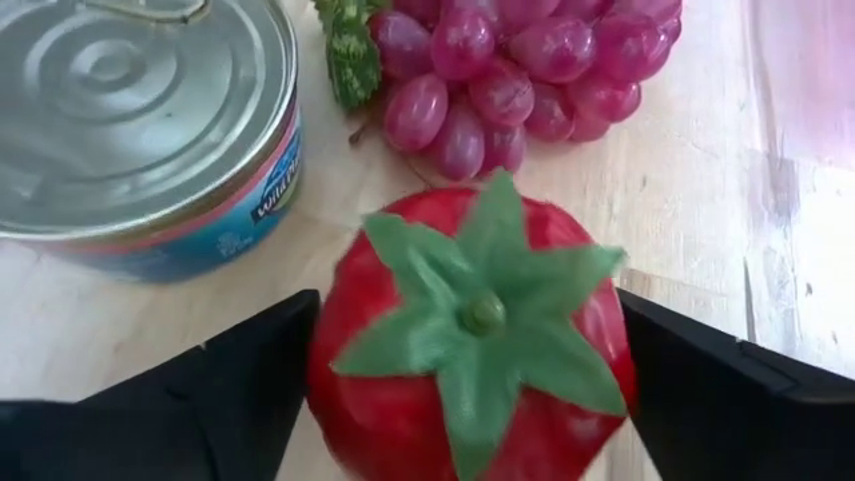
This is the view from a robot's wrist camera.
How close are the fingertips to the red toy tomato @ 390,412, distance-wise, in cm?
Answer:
4.6 centimeters away.
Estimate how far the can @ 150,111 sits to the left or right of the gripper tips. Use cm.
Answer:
Something like 7.2 centimeters to the left.
